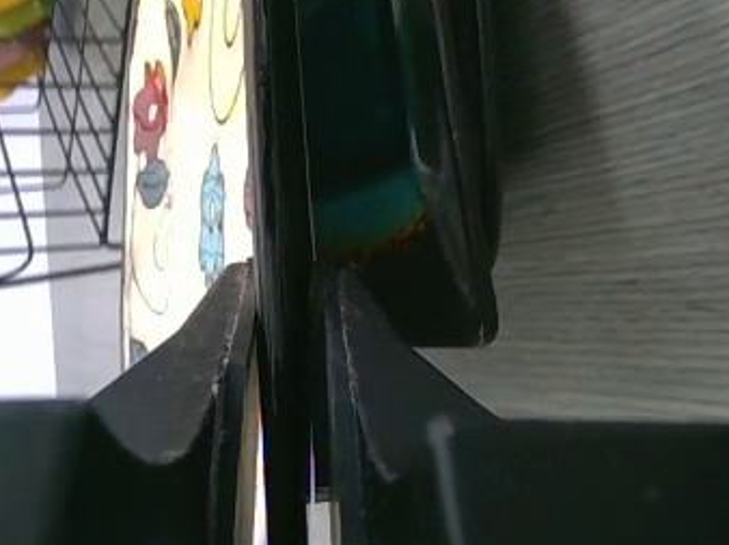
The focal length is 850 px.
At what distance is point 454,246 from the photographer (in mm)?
167

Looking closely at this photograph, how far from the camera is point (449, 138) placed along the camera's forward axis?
0.540 ft

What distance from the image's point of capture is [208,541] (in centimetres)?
6.2

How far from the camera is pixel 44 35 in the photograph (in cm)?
61.2

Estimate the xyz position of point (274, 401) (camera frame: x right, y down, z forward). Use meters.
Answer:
(-0.013, 0.018, 0.118)

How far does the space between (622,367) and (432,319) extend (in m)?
0.04

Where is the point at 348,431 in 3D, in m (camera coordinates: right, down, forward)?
(-0.002, 0.015, 0.083)

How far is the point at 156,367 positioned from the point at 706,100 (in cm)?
11.6

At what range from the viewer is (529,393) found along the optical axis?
212 mm

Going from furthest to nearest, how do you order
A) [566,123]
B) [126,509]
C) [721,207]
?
[566,123], [721,207], [126,509]

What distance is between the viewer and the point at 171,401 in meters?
0.09

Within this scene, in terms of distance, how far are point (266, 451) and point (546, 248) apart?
107mm

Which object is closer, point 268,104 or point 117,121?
point 268,104

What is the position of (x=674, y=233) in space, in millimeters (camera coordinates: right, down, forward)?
(61, -8, 170)

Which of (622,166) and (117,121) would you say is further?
(117,121)

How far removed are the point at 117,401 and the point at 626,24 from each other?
5.28 inches

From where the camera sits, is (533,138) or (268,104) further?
(533,138)

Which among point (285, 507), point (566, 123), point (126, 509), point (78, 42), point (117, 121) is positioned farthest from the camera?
point (78, 42)

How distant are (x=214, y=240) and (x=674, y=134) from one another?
4.13 inches

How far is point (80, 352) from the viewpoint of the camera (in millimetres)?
684

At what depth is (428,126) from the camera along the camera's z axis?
0.17 m

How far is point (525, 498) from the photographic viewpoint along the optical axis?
33mm

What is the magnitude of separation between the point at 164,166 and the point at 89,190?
0.37 meters
